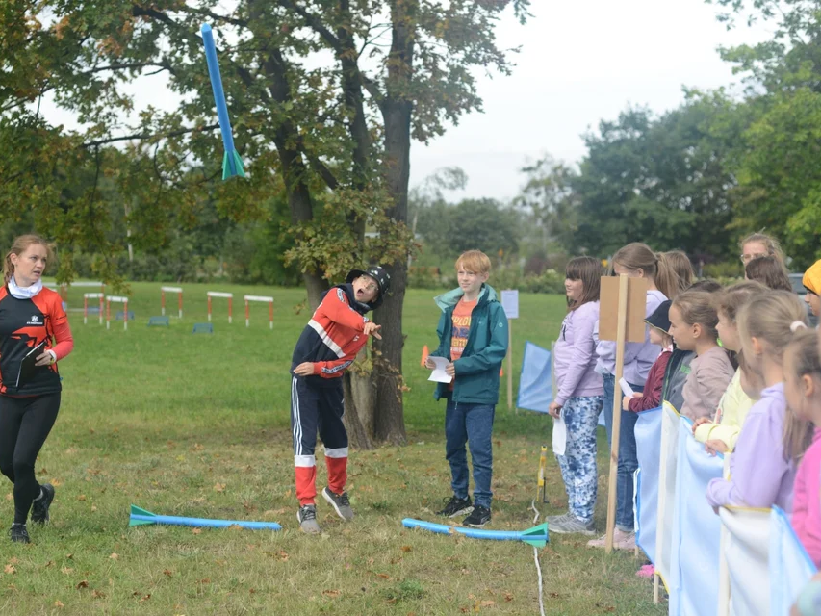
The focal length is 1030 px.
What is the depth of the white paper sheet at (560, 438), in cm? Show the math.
Edge pixels: (560, 416), (560, 455)
Physical size ≈ 28.9 cm
Apparent size = 455 - 416 = 39 px
Distance from the camera = focal length × physical size / apparent size = 1030 × 28.9 / 39 = 763.3 cm
